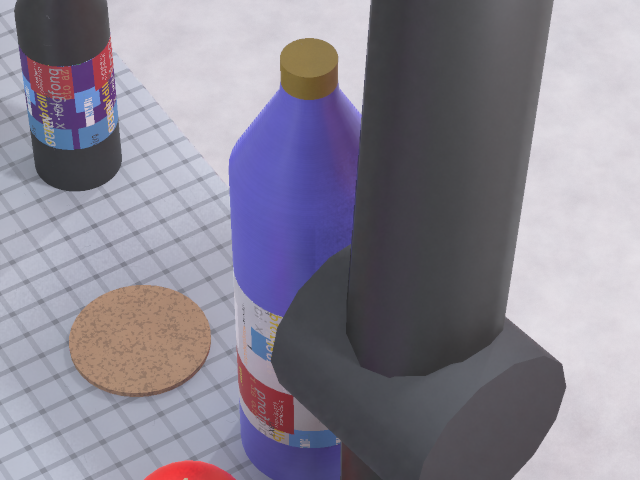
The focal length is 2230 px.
**How far is the coaster at pixel (140,340) from me, looking through this camera? Use a full sentence.**
The distance between the lens and the coaster at pixel (140,340) is 1.42 metres.

**How far is point (393,152) from me, looking through this camera? Use a full sentence.**
The distance between the lens and point (393,152) is 1.00 metres.

**How far is point (183,374) from me, looking through this camera? Use a full sentence.**
The distance between the lens and point (183,374) is 1.40 metres.

